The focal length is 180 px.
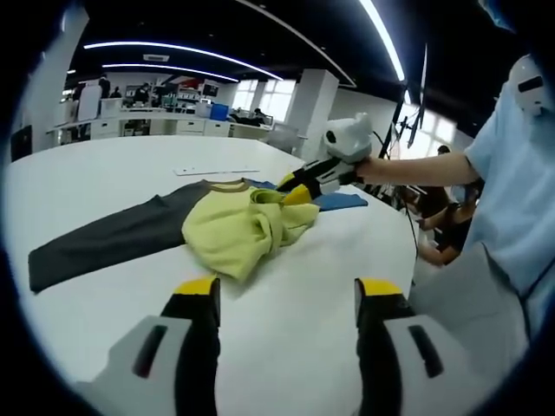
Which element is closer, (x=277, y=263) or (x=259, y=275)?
(x=259, y=275)

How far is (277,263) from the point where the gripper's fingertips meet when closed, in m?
0.147

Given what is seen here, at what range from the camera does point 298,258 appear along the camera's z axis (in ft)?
0.939

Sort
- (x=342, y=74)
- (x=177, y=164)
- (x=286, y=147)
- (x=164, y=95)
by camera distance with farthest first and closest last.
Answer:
(x=164, y=95) > (x=342, y=74) > (x=286, y=147) > (x=177, y=164)

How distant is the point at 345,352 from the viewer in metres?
0.148

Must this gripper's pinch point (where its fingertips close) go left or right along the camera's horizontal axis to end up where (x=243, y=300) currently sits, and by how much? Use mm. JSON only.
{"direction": "left", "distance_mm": 47}

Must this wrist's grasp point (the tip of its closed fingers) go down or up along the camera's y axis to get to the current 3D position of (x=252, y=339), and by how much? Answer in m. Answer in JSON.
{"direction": "down", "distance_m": 0.089}

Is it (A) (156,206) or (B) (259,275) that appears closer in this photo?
(B) (259,275)

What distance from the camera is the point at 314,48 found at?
272.5 cm

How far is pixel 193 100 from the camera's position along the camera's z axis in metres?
5.021

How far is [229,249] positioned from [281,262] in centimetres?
8.2

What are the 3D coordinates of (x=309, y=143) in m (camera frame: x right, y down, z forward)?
(0.595, -1.487, 4.392)

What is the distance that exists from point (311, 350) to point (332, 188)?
0.787 feet

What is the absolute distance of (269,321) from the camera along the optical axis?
17.3cm

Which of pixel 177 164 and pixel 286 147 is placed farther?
pixel 286 147

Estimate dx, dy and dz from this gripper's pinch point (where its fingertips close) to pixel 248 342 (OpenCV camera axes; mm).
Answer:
(-35, 90, 17)

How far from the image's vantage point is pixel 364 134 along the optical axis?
10.23 inches

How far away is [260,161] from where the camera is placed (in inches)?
29.90

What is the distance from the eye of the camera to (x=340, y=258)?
12.36 inches

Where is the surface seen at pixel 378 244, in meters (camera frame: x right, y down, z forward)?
(0.227, 0.102, 0.396)

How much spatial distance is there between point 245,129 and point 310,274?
2.852m

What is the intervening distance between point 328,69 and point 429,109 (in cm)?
287.3

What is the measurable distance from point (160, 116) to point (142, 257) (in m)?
2.458

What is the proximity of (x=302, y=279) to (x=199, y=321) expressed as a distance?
0.203 metres

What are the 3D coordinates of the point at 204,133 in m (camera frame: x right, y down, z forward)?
(-1.089, -0.937, 2.158)

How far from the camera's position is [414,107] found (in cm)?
335.1

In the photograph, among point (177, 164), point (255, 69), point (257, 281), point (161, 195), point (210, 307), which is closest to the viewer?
point (210, 307)
